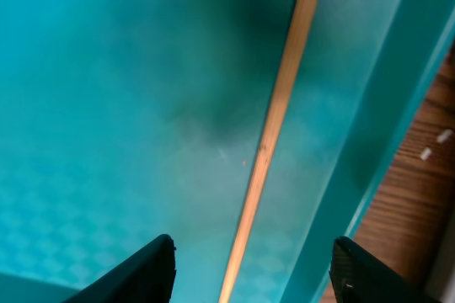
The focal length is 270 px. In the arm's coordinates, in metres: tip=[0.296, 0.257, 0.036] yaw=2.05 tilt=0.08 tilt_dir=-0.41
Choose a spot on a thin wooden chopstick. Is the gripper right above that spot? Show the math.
Thin wooden chopstick: pixel (243, 228)
Spot straight below the gripper: (257, 185)
Gap right in the image ≈ -0.007 m
Gap up in the image ≈ -0.028 m
Image right, in the arm's axes = (cos(yaw), sin(yaw)) = (cos(2.05), sin(2.05)) = (-0.461, 0.887)
Image up, in the arm's axes = (-sin(yaw), cos(yaw)) = (-0.887, -0.461)
Move = gap right × image right + gap up × image up = -0.007 × (-0.461, 0.887) + (-0.028) × (-0.887, -0.461) = (0.028, 0.007) m
New position = tip + move = (0.296, 0.257) + (0.028, 0.007) = (0.324, 0.264) m
Distance to move = √(0.028² + 0.007²) = 0.029 m
Lined up (within 0.02 m)? 0.029 ≥ 0.02, so no
